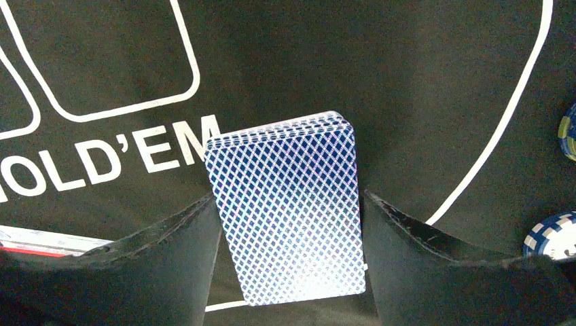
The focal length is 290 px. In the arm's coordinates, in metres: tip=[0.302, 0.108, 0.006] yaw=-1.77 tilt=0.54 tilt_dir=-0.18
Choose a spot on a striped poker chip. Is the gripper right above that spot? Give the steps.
Striped poker chip: at (551, 236)
Where the gripper would land: (289, 198)
Offset right in the image: about 0.138 m
Offset up in the image: about -0.022 m
Image right, in the arm's axes = (cos(yaw), sin(yaw)) = (cos(-1.77), sin(-1.77)) = (-0.198, -0.980)
Image up, in the arm's axes = (-sin(yaw), cos(yaw)) = (0.980, -0.198)
Move = offset right * image right + offset up * image up = 0.138 * (-0.198, -0.980) + (-0.022) * (0.980, -0.198) = (-0.049, -0.131) m
New position = tip + move = (0.302, 0.108) + (-0.049, -0.131) = (0.253, -0.023) m
Length of the move = sqrt((-0.049)^2 + (-0.131)^2) = 0.140 m
Lined up (within 0.02 m)? 0.140 >= 0.02, so no
